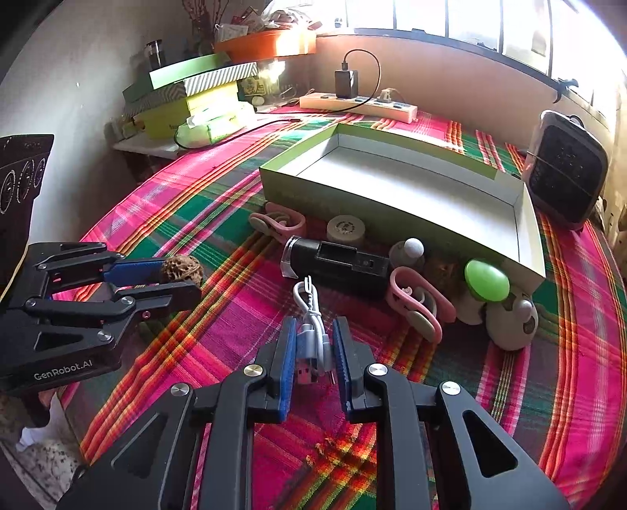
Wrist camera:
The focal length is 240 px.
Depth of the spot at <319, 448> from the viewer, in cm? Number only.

9.3

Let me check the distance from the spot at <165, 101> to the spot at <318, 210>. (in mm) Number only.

443

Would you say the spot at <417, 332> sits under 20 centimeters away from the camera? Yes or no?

yes

